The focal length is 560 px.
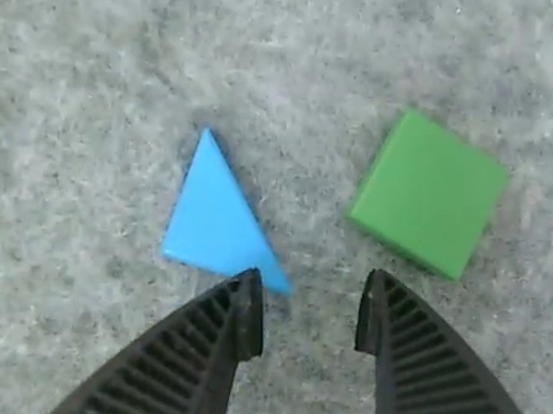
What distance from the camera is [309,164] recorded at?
6.16 inches

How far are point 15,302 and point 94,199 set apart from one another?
3.1 centimetres

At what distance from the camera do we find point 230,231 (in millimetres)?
143

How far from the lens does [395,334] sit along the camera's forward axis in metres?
0.108

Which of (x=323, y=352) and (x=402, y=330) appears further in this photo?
(x=323, y=352)

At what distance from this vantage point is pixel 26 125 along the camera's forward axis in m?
0.144

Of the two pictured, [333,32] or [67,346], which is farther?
[333,32]

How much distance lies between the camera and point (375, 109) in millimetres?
162

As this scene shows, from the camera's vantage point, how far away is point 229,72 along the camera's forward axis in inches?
6.09

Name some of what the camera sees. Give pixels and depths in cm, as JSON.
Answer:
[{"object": "light blue triangle", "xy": [217, 218], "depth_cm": 14.3}, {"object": "green square", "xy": [428, 194], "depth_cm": 15.2}]

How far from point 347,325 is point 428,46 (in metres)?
0.087

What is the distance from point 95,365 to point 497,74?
142 mm

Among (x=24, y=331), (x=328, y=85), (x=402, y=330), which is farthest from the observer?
(x=328, y=85)

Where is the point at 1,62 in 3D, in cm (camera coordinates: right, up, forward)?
(-6.9, 3.7, 14.4)

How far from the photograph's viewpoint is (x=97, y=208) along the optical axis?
145 mm

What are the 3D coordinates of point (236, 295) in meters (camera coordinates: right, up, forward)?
(-0.008, -0.019, 0.120)

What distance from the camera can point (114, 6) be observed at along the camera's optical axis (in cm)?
15.0

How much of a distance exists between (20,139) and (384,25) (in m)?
0.105
